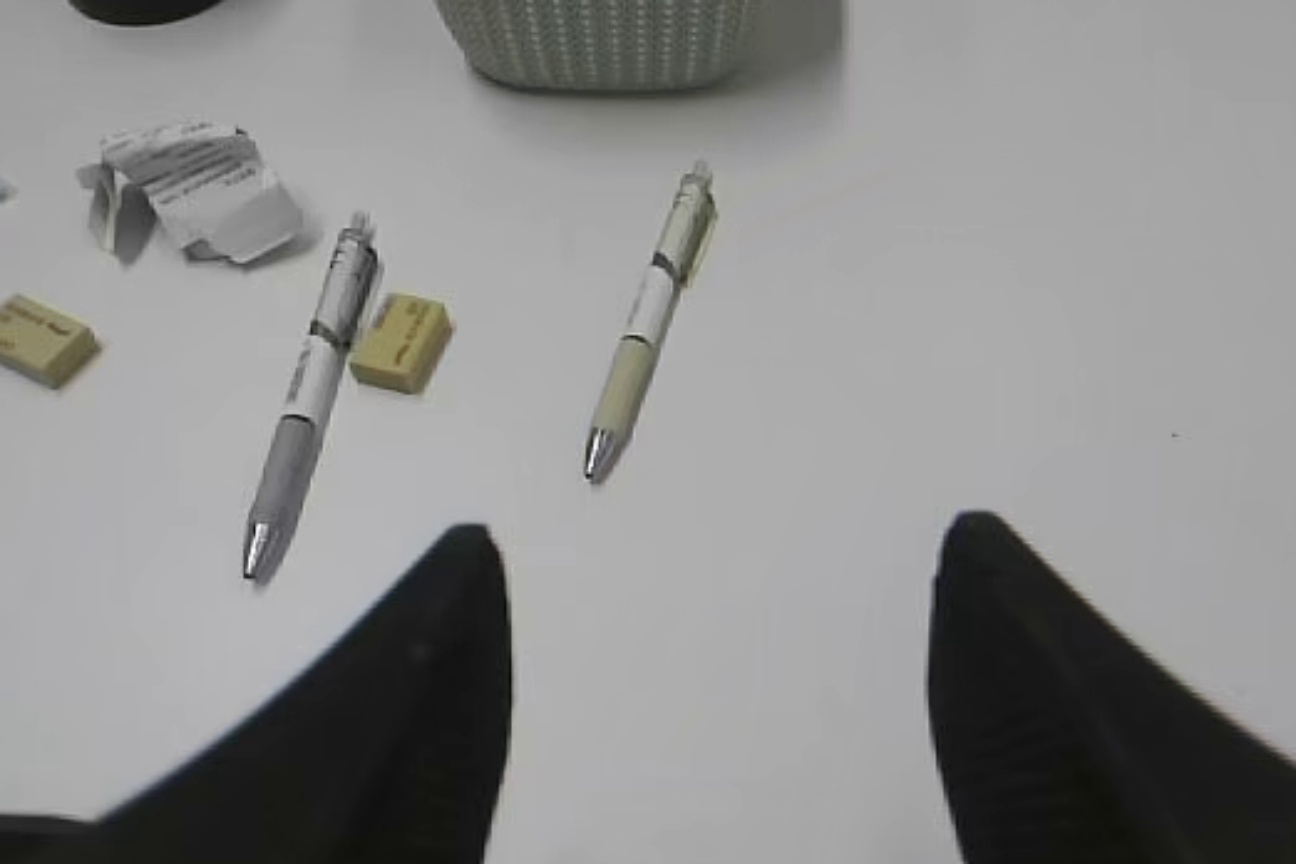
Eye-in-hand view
1. With x increasing rightward, is the step dx from the eraser at [396, 356] to the image centre positive?
yes
2. For someone being photographed and looking back at this camera, is the grey pen at [351, 276] on their right or left?
right
